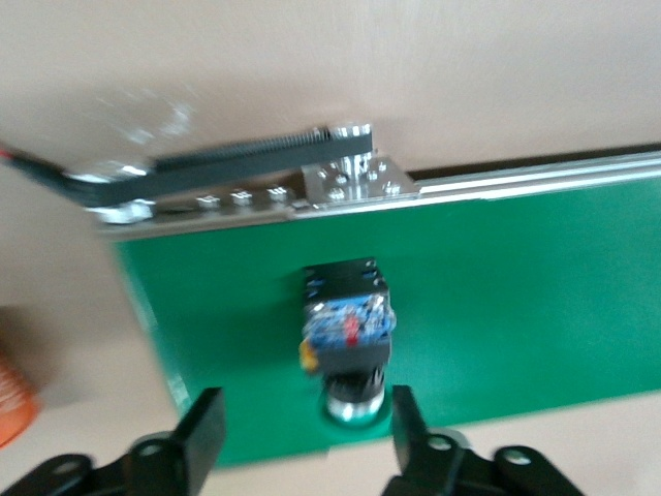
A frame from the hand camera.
Q1. What is the distance between the camera and the button at 347,329?
A1. Maybe 16.5 cm.

Q2. Would the dark-green conveyor belt at 516,289 be more than 9.5 cm from the camera in this shot?
A2. yes

Q3. Which is the more faraway one, the point at 167,148 or the point at 9,365?
A3. The point at 9,365 is the more distant one.

Q4. What distance separates the point at 505,61 from the camera?
A4. It's about 21.6 cm away.

Q5. i need the depth for the point at 90,447
A5. About 30.8 cm from the camera.

Q6. is the point at 347,272 nearer to camera compared to the point at 396,363
A6. yes

